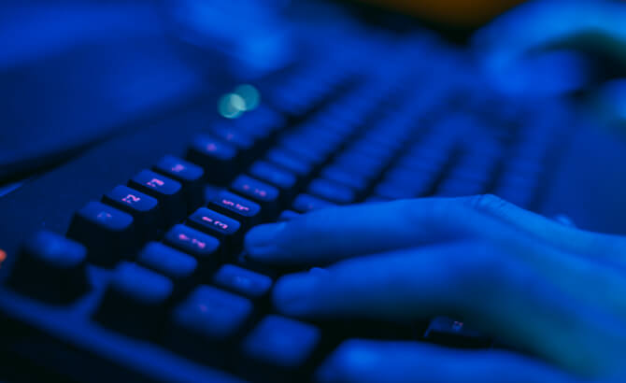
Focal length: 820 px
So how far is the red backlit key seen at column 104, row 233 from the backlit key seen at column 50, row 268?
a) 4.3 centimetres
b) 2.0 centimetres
b

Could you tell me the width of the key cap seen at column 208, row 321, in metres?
0.022 metres.

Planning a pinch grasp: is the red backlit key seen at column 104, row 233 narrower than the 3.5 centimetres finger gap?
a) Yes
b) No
a

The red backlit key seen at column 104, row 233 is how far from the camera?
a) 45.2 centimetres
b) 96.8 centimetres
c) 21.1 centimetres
c

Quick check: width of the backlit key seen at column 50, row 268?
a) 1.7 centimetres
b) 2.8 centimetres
a

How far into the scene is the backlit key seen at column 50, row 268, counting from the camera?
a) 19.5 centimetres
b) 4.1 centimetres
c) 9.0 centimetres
a

